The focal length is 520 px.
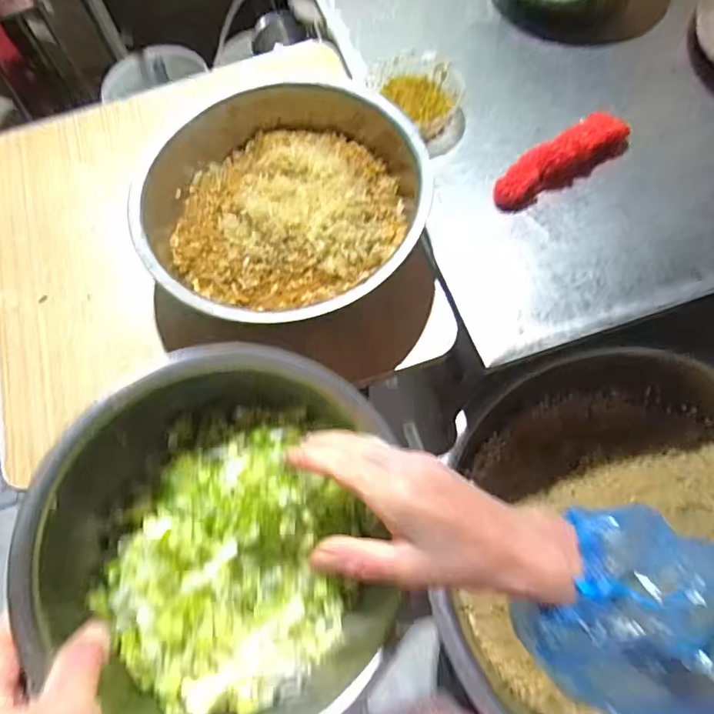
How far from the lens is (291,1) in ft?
4.65

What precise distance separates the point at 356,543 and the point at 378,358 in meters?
0.38

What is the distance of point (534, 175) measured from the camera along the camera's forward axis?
691 mm

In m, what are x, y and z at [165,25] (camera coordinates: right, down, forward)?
(-0.496, -0.857, 1.352)

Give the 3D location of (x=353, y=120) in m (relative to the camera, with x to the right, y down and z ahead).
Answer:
(-0.005, -0.335, 0.741)

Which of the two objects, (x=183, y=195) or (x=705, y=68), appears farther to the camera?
(x=705, y=68)

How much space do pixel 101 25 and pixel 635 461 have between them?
5.171 ft

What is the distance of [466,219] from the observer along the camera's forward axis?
718mm

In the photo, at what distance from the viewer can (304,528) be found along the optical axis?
41.3 cm

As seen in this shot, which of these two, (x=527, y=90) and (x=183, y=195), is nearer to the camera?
(x=183, y=195)

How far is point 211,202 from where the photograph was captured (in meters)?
0.67

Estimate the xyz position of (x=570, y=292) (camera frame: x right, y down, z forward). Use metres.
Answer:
(0.272, -0.082, 0.667)

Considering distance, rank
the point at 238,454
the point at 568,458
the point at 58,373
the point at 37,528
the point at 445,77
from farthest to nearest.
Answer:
1. the point at 568,458
2. the point at 445,77
3. the point at 58,373
4. the point at 238,454
5. the point at 37,528

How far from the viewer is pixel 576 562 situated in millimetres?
305

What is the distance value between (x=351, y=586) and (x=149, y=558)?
0.15 meters

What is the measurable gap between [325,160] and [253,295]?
7.84 inches

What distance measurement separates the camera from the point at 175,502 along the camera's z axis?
0.38 m

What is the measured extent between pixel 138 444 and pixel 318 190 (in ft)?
1.30

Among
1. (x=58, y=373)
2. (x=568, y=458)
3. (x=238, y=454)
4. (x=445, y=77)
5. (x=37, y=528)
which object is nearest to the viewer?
(x=37, y=528)

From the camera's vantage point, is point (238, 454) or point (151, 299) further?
point (151, 299)

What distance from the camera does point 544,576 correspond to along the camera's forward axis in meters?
0.30

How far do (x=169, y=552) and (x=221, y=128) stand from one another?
0.57 meters

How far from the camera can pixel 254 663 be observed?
0.35m
